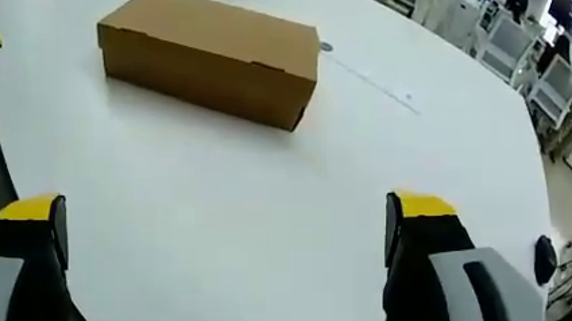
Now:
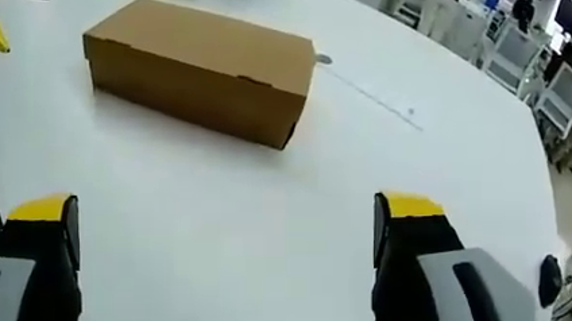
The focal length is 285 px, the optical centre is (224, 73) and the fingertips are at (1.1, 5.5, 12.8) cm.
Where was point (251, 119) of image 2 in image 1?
[262, 103]
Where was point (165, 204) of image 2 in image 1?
[182, 186]
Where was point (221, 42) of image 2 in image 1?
[233, 30]
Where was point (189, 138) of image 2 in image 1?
[202, 122]
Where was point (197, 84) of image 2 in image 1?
[212, 70]
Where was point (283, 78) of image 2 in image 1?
[294, 64]
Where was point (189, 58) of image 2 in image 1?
[205, 46]
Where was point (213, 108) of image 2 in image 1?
[226, 93]
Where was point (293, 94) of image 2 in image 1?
[305, 79]
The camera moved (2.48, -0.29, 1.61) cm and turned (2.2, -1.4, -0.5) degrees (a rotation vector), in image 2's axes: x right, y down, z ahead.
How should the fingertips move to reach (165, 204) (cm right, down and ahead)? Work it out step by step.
In image 1: (182, 186)
Lens distortion: too large to triangulate
Estimated depth ~ 26.7 cm
Right of the camera ~ -6.1 cm
Down from the camera ~ 13.5 cm
Offset = (right, down, depth) - fingertips = (-6.1, 13.5, 26.7) - (1.1, 5.5, 12.8) = (-7.2, 8.0, 13.9) cm
Between the fingers? no
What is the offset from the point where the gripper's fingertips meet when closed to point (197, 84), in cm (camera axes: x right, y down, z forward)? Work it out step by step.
In image 1: (212, 70)
Lens distortion: small
With the camera's turn undone = (212, 70) rotated by (-2.2, 1.4, 0.5) degrees = (219, 81)
Shift in x = 219 - 197 = 22 px
Pixels from centre = 219 - 224 = -5 px
Depth = (focal length * move right - pixels from centre * move ahead) / shift = (285 * 2.48 - (-5) * 1.61) / 22 = (706.8 - (-8.05)) / 22 = 714.85 / 22 = 32.5 cm
Right of the camera = (x - centre x) * depth / focal length = (197 - 224) * 32.5 / 285 = -3.1 cm
Down from the camera = (y - centre y) * depth / focal length = (84 - 73) * 32.5 / 285 = 1.3 cm
Offset = (right, down, depth) - fingertips = (-3.1, 1.3, 32.5) - (1.1, 5.5, 12.8) = (-4.2, -4.2, 19.7) cm
Between the fingers? no
